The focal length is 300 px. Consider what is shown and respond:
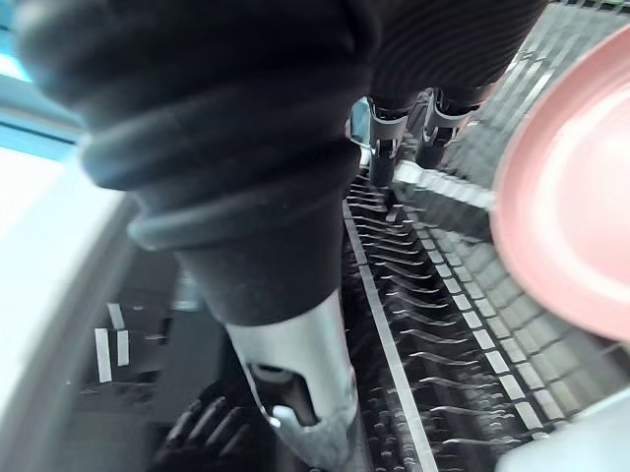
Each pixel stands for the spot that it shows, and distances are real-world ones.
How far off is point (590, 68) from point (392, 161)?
0.184 m

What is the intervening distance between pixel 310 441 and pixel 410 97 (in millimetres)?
126

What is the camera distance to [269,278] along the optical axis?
0.063 metres

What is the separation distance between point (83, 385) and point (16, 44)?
0.151 m

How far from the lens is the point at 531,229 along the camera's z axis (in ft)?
0.836

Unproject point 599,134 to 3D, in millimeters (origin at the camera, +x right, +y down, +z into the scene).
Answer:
(224, -87, 225)

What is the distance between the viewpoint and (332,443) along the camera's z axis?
9.0 centimetres

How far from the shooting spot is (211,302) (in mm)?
68

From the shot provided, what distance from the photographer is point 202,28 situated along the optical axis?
0.038 m

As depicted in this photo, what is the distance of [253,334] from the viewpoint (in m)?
0.070

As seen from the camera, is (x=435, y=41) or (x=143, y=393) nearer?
(x=435, y=41)

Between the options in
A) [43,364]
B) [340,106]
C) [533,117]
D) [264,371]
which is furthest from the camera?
[533,117]

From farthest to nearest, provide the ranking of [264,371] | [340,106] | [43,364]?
[43,364]
[264,371]
[340,106]

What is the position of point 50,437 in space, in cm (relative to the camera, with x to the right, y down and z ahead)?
(-10.4, 7.6, 11.7)

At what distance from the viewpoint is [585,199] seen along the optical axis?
230 millimetres

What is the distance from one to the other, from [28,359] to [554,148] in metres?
0.372

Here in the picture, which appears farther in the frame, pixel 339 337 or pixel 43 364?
pixel 43 364

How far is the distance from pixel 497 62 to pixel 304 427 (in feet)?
0.364

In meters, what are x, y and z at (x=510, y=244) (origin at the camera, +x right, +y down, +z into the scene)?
(0.177, -0.003, 0.260)

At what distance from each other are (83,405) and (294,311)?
140 millimetres

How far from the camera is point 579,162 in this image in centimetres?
23.5

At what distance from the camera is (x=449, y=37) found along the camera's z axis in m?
0.067
